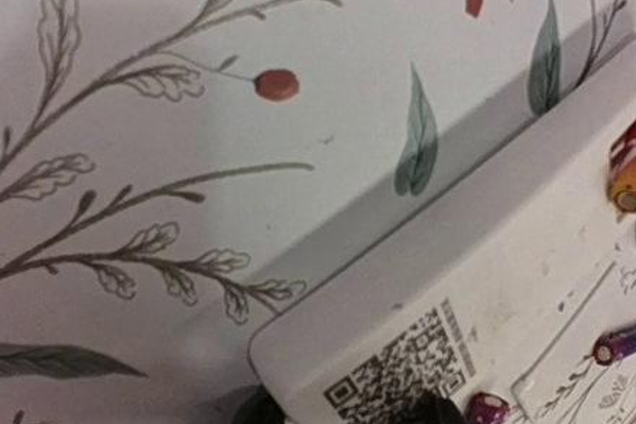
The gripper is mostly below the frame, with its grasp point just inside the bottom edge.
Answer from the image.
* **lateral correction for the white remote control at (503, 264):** right
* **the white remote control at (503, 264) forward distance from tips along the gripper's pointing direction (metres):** 0.012
